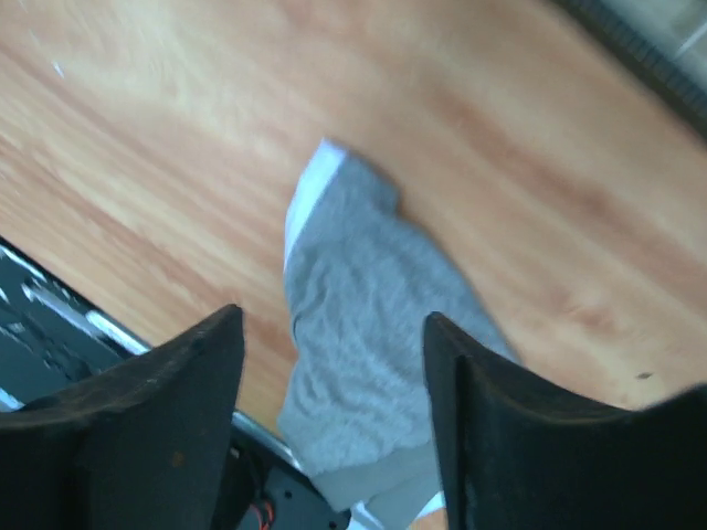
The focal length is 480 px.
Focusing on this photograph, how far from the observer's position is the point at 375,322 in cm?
29.1

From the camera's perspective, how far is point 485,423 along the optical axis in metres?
0.076

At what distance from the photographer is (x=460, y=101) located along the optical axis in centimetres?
26.7

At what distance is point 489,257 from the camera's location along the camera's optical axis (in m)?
0.285

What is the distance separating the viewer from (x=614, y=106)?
0.252 metres

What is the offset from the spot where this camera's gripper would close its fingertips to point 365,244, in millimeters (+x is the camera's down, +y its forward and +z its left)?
(-29, 131, -14)

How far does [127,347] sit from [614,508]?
0.373 m

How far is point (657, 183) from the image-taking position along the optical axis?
10.11 inches

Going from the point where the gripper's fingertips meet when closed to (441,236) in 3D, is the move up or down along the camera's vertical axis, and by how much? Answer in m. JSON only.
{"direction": "up", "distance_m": 0.034}

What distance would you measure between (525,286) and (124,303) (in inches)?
11.04

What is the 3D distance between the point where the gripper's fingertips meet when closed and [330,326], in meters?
0.152

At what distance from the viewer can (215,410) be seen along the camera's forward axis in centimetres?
11.4

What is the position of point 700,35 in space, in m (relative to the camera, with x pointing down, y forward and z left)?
(-0.113, 0.231, -0.171)

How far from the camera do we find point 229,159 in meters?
0.304

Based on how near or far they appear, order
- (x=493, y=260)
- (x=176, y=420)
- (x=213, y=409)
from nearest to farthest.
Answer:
1. (x=176, y=420)
2. (x=213, y=409)
3. (x=493, y=260)

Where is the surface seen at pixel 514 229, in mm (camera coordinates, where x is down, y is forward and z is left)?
(-21, 278, -94)

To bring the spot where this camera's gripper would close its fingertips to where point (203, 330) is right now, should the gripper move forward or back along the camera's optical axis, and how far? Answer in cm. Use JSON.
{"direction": "back", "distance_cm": 2.6}

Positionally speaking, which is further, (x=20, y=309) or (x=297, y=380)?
(x=20, y=309)

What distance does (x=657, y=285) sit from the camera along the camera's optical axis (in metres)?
0.269

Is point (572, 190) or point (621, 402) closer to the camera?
point (572, 190)

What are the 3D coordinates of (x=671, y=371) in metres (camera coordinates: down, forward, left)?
(0.063, 0.279, -0.188)

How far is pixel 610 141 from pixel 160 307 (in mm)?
308

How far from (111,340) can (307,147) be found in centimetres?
21.6

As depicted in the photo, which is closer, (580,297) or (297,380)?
(580,297)

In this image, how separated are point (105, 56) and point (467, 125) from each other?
9.29 inches

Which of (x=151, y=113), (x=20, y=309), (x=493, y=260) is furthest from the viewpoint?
(x=20, y=309)
